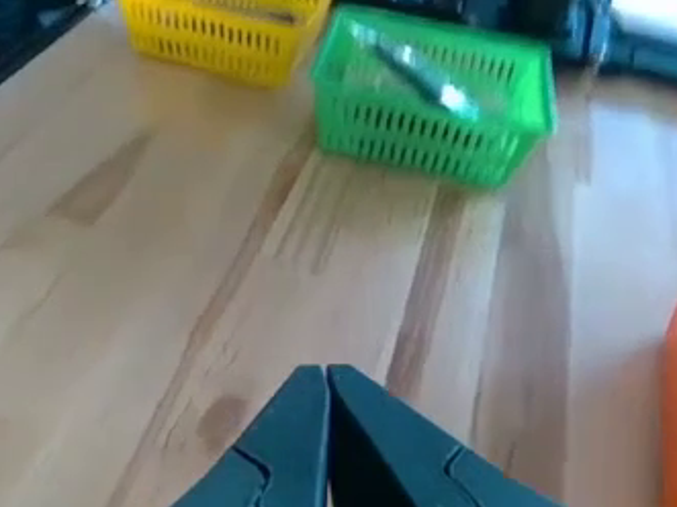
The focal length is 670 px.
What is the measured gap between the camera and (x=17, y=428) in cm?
27.4

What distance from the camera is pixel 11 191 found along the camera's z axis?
38.0cm

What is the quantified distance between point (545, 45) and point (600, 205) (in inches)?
7.49

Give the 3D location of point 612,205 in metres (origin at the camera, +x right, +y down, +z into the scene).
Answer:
(0.184, -0.032, 0.469)

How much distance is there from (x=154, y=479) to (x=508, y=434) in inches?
6.49

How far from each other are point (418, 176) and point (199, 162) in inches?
5.79

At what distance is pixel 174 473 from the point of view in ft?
0.898

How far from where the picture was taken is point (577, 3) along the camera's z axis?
597mm

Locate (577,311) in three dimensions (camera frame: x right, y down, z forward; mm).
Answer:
(133, 33, 387)

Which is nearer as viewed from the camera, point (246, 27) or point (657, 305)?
point (657, 305)

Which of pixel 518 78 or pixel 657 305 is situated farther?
pixel 518 78

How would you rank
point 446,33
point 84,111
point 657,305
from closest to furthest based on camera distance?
1. point 657,305
2. point 84,111
3. point 446,33

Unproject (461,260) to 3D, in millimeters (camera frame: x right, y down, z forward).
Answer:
(71, 5, 402)

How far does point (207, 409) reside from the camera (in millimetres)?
299

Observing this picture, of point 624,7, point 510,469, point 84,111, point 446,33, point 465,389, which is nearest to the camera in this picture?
point 510,469

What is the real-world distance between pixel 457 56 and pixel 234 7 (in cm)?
20.3

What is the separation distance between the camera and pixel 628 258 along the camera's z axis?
43.0 centimetres

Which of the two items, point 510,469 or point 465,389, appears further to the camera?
point 465,389

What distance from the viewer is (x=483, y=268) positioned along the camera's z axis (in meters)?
0.401

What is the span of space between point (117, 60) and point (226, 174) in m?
0.163

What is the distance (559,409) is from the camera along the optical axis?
33.6 centimetres

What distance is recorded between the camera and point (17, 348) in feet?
0.995

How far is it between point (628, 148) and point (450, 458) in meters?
0.508
